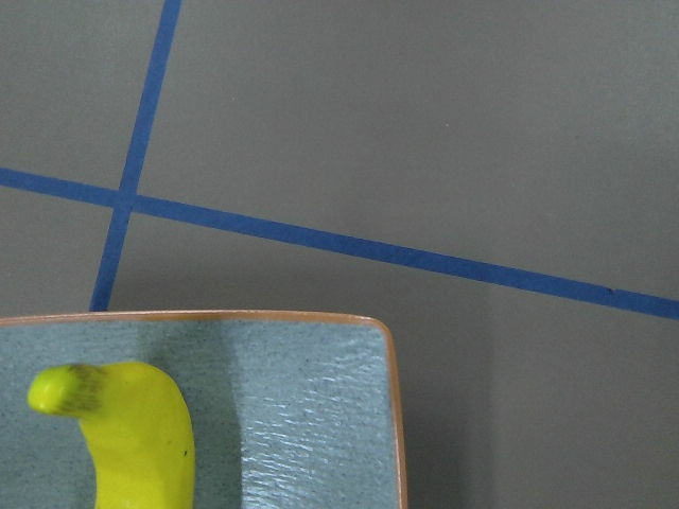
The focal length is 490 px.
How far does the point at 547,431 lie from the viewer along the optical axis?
0.260 metres

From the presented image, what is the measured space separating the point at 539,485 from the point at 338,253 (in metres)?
0.162

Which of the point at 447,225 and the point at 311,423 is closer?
the point at 311,423

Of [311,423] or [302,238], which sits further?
[302,238]

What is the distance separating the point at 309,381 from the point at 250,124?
0.494 feet

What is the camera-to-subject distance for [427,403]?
264 mm

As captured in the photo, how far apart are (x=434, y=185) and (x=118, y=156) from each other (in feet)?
0.594

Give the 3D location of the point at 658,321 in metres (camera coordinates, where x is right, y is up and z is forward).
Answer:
(0.170, -0.035, 0.262)

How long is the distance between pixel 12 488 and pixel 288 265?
0.167 metres

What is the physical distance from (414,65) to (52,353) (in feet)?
0.775

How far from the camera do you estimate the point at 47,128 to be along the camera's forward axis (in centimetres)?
28.7

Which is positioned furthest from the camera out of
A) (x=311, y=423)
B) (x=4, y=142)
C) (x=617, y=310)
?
(x=4, y=142)

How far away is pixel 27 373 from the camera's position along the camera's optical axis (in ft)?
0.725

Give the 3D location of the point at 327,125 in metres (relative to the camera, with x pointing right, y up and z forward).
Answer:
(-0.007, 0.074, 0.279)

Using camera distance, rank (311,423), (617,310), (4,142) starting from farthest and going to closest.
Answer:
(4,142) → (617,310) → (311,423)

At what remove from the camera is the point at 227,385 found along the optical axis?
0.737ft

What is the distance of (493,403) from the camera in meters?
0.263

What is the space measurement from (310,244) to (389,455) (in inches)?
4.70

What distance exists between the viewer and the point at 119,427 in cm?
18.5

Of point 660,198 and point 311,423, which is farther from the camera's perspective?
point 660,198

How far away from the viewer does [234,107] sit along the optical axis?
282 millimetres

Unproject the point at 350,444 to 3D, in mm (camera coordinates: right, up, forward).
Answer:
(5, -80, 210)

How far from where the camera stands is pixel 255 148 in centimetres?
28.0
